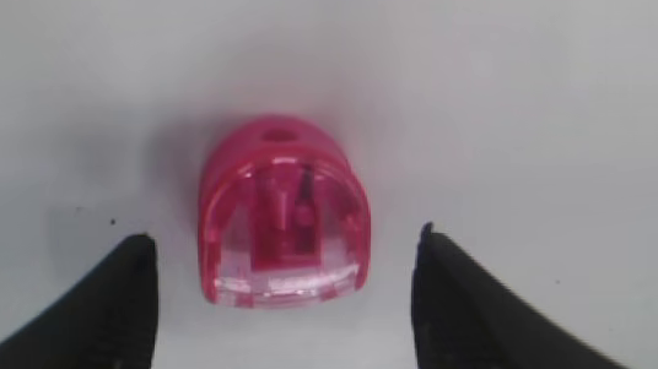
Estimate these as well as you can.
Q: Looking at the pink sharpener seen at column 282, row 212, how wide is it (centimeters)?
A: 3.5 cm
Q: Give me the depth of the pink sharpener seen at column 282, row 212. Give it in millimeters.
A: 120 mm
